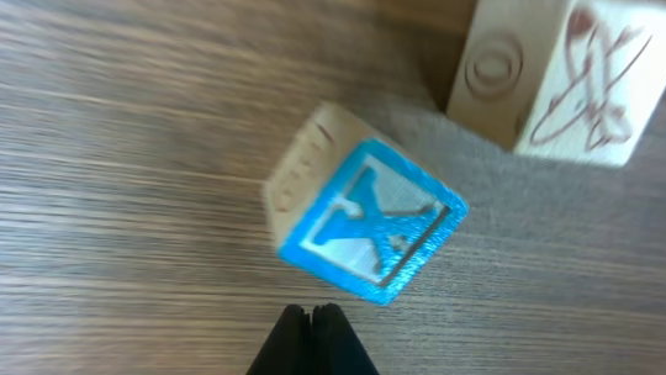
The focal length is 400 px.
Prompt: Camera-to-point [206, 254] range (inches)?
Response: 4.2 inches.

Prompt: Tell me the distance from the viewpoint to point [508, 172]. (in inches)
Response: 4.7 inches.

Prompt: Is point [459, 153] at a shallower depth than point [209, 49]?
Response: No.

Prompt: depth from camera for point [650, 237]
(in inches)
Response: 5.7 inches.

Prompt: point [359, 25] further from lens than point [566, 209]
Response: No.

